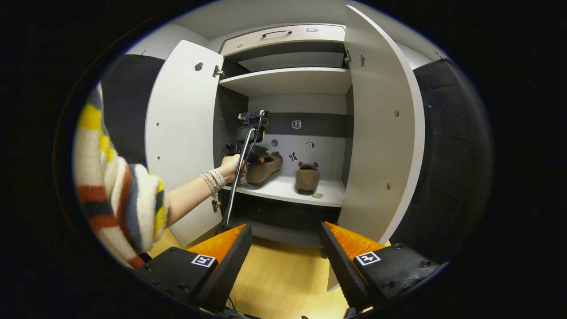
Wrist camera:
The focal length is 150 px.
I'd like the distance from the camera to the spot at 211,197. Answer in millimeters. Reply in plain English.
It's 481 millimeters away.
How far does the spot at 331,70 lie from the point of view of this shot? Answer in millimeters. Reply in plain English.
About 333 millimeters.
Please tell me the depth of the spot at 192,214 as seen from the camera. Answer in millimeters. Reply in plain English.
387 millimeters from the camera.
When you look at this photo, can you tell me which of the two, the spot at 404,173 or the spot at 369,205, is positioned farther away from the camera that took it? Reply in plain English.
Farther: the spot at 369,205
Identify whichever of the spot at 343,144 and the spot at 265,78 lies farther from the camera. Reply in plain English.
The spot at 343,144 is farther.
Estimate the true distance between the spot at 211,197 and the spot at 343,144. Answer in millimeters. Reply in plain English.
That's roughly 620 millimeters.
